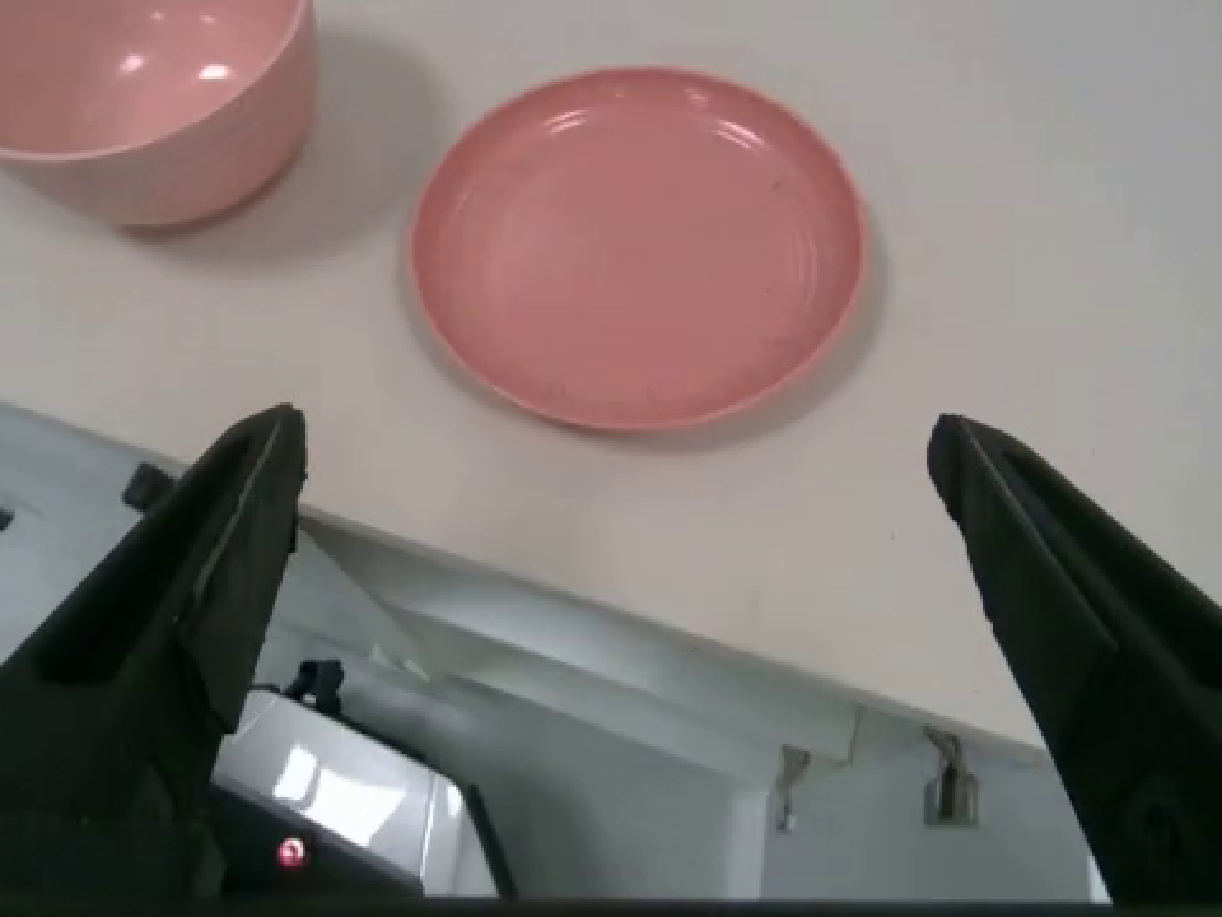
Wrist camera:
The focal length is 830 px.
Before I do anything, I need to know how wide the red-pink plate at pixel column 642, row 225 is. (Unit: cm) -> About 18.1cm
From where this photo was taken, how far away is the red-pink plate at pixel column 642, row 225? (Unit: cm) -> About 36.3cm
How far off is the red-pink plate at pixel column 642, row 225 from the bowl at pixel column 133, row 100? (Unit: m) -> About 0.240m
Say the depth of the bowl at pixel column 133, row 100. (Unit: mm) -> About 378mm
